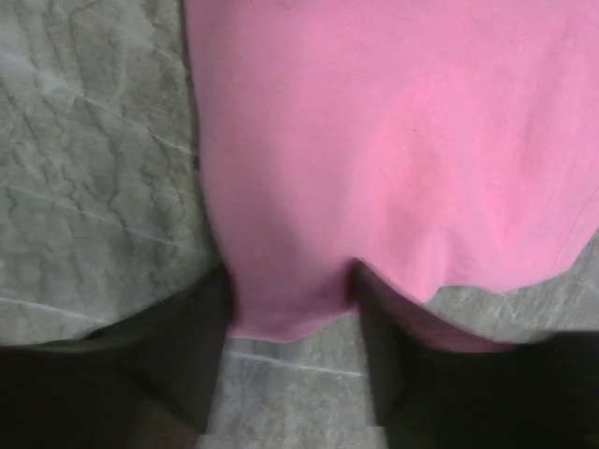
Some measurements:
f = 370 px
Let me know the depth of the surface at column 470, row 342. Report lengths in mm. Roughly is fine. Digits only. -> 68
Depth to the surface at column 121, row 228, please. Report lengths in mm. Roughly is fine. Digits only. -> 128
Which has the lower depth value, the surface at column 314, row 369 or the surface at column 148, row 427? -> surface at column 148, row 427
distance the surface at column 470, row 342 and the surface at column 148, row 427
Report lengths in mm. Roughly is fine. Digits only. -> 66
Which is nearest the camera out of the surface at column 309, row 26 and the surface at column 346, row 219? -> surface at column 309, row 26
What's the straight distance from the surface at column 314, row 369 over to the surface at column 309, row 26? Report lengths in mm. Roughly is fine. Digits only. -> 164
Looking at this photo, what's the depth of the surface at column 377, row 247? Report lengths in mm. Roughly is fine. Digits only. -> 154
